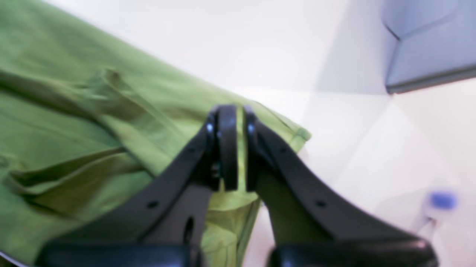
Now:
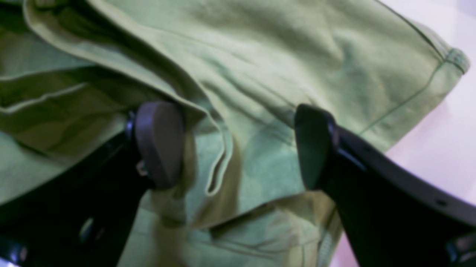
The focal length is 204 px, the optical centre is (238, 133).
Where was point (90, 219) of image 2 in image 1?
on the gripper
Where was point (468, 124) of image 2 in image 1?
[329, 161]
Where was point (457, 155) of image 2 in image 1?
[324, 180]
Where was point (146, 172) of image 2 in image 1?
on the gripper
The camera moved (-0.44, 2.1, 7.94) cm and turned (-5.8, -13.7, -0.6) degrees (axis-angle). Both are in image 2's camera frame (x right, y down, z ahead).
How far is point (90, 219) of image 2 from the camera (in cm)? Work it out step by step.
Same point in image 1: it moves with the camera, so can't triangulate
Estimated depth: about 5.9 cm
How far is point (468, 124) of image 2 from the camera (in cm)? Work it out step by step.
Same point in image 1: (329, 161)
Lens distortion: too large to triangulate
Estimated depth: about 16.9 cm
